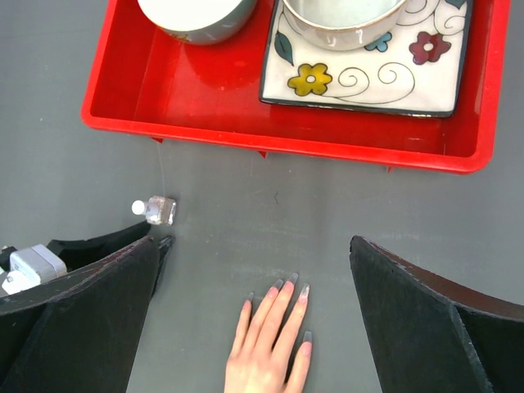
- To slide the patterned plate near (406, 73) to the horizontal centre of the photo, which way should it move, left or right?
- Left
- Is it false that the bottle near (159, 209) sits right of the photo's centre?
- Yes
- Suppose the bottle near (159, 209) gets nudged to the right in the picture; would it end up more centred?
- Yes
